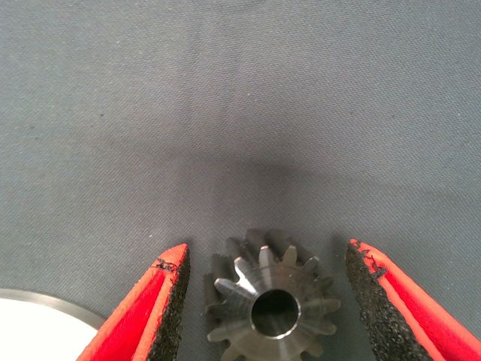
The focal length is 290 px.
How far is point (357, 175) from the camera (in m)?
0.125
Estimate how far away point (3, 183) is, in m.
0.101
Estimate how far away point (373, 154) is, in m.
0.126
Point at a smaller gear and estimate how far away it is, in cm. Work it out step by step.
Location: (270, 305)
Opposite edges: (205, 295), (327, 295)
Size in pixels = 327 - 205 = 122 px
Actual size ~ 4.0 cm
Distance = focal length * actual size / size in pixels = 290 * 4.0 / 122 = 9.5 cm
